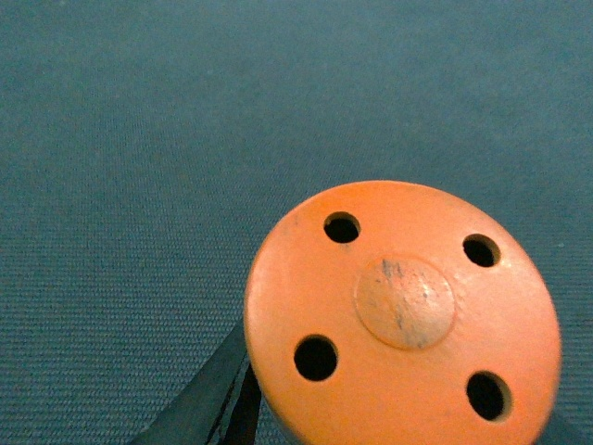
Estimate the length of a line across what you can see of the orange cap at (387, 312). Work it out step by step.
Actual span ≈ 5.4 cm
Endpoints: (245, 312), (554, 312)
Span in pixels = 554 - 245 = 309 px
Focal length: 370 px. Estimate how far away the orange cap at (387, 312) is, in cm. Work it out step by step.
Distance = focal length · actual span / span in pixels = 370 · 5.4 / 309 = 6.5 cm
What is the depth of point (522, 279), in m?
0.066
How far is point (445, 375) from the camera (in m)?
0.060
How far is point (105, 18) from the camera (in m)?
0.349
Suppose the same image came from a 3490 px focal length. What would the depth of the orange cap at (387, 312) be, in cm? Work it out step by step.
Distance = focal length · actual span / span in pixels = 3490 · 5.4 / 309 = 61.0 cm
